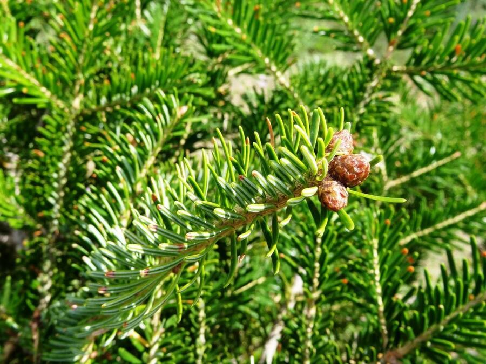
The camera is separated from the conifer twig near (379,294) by 22.8 cm.
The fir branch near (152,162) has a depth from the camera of 23.2 cm.
